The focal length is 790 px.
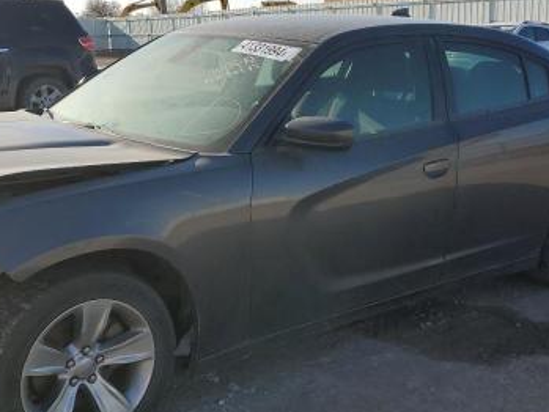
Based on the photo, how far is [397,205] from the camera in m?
3.87

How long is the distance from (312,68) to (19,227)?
1.59m

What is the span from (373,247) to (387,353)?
67 cm

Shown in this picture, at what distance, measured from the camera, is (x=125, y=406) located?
3103 mm

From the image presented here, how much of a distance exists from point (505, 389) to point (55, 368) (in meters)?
2.12

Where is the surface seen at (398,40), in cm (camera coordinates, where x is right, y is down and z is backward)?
(63, -85, -415)

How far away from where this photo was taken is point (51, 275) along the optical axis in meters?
2.85

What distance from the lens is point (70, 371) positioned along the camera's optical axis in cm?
294

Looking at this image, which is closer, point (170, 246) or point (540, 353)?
point (170, 246)

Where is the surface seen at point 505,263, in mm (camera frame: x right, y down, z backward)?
(1328, 332, -4662)

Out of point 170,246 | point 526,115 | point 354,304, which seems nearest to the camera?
point 170,246

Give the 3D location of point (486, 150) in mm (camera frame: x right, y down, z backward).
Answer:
(1123, -295, -4302)

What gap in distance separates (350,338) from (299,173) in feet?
4.07

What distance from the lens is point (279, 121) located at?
11.5ft

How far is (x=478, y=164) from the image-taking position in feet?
14.0

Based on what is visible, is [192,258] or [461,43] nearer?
[192,258]

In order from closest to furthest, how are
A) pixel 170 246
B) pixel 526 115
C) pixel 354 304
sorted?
1. pixel 170 246
2. pixel 354 304
3. pixel 526 115

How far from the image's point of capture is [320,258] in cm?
360

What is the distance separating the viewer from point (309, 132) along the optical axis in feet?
11.0

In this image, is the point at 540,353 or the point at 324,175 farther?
the point at 540,353

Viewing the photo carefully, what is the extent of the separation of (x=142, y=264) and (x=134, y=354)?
0.36m

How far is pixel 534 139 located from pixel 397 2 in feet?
81.0

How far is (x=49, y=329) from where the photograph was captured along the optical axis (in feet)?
9.32
